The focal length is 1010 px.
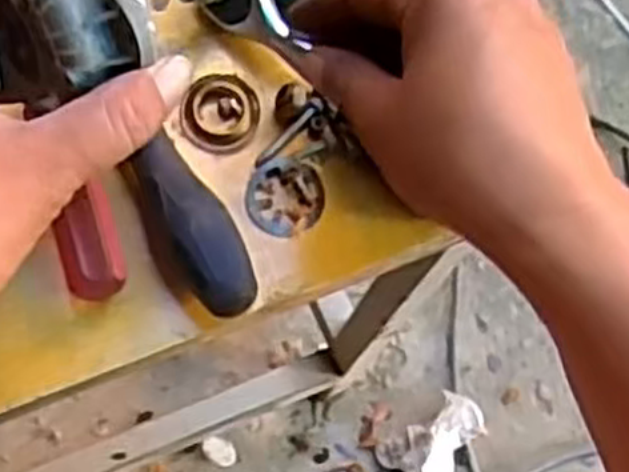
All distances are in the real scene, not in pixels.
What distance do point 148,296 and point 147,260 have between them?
14mm

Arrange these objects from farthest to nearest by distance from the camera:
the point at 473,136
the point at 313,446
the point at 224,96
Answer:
the point at 313,446 → the point at 224,96 → the point at 473,136

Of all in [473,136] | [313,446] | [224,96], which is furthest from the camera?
[313,446]

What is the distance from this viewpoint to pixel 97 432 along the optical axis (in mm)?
801

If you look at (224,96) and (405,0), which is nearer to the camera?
(405,0)

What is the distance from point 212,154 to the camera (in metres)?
0.423

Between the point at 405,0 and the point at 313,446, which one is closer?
the point at 405,0

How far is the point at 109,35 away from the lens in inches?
12.29

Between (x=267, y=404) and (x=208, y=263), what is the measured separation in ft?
1.246

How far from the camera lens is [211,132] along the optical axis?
424 millimetres

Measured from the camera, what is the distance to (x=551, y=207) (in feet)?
1.001

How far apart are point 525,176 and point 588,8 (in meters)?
0.746

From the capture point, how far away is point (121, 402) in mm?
815

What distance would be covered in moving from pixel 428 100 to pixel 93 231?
0.455ft

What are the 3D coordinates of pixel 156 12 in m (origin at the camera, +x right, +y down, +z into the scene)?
(-0.068, -0.096, 0.439)

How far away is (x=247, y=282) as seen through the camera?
38.3 centimetres

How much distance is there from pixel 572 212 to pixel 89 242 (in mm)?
177

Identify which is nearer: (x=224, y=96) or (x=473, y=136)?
(x=473, y=136)

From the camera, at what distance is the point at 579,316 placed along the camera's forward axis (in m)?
0.301

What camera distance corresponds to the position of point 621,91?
0.966 m

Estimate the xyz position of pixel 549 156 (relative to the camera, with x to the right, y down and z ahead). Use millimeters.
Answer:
(71, -24, 312)

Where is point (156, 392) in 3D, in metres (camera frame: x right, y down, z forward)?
(-0.130, 0.129, 0.822)

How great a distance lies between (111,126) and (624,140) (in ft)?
2.384
